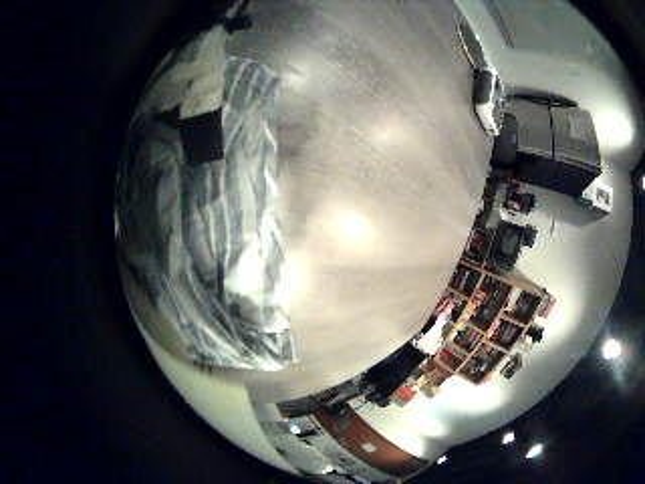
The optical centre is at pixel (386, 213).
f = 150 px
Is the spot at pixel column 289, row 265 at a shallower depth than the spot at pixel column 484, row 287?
yes
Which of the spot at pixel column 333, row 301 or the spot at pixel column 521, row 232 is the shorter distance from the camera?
the spot at pixel column 333, row 301
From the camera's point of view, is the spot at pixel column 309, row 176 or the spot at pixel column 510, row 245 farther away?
the spot at pixel column 510, row 245
